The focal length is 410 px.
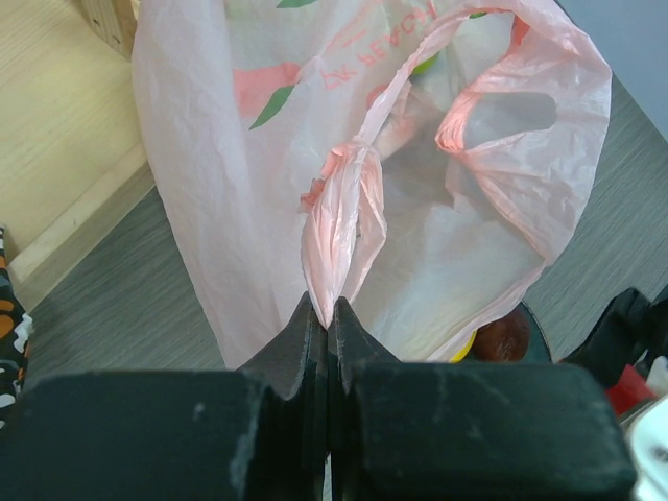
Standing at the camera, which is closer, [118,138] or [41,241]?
[41,241]

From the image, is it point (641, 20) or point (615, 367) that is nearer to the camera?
point (615, 367)

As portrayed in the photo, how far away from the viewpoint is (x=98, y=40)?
1.268 ft

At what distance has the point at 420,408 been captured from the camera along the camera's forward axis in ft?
0.104

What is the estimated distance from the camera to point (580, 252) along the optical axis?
486 mm

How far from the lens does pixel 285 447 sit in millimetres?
53

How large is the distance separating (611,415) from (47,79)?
47.2 cm

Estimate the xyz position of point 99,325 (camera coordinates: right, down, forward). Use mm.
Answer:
(-200, 61, 345)

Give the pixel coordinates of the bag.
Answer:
(209, 157)

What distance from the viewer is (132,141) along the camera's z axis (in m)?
0.374

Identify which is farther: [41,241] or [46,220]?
[46,220]

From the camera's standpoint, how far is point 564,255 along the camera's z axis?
0.478m

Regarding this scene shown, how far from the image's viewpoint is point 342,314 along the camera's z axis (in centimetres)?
11.9

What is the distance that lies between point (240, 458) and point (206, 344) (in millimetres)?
356

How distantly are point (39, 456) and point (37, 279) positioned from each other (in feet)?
1.138

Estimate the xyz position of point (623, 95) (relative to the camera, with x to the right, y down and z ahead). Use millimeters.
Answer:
(396, -216, 556)

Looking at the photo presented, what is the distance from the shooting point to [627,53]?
1.885 feet
